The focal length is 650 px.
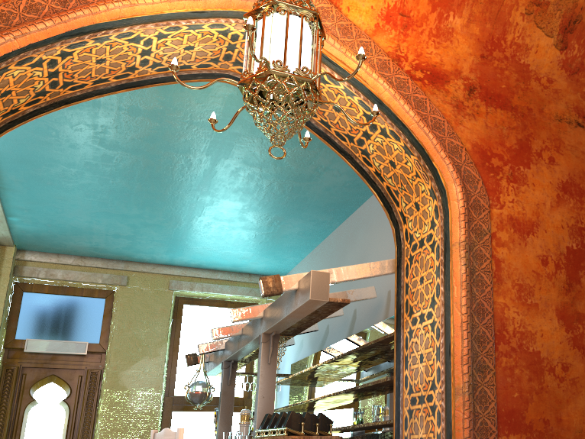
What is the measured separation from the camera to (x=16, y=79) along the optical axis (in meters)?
5.06

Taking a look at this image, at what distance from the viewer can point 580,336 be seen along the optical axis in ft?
16.9

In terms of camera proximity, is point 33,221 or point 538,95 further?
point 33,221

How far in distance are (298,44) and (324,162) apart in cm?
400

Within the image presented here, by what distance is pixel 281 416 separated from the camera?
19.1 feet

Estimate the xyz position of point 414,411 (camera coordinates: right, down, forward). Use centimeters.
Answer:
(104, 161, 530)

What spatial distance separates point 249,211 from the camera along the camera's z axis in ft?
31.5

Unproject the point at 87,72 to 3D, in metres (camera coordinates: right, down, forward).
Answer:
(-1.55, -1.11, 5.49)

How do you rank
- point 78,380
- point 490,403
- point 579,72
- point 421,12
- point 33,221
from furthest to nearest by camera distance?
point 78,380 > point 33,221 > point 579,72 > point 421,12 > point 490,403

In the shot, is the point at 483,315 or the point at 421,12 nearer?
the point at 483,315

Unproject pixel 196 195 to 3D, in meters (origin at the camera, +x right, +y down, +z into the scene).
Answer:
(-1.24, -0.30, 9.13)

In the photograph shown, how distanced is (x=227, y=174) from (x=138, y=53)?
9.90ft

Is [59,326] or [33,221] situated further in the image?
[59,326]

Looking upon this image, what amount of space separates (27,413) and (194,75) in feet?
24.8

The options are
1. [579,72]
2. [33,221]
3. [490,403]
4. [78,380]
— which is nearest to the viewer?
[490,403]

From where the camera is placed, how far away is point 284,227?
10.2 m

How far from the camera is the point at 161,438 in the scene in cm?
608

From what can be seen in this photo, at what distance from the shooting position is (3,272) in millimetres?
11351

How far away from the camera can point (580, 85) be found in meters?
6.00

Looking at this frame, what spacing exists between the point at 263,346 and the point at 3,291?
597 cm

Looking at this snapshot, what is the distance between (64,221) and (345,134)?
226 inches

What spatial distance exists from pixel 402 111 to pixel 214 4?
1.63 metres

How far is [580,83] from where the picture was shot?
6003 mm
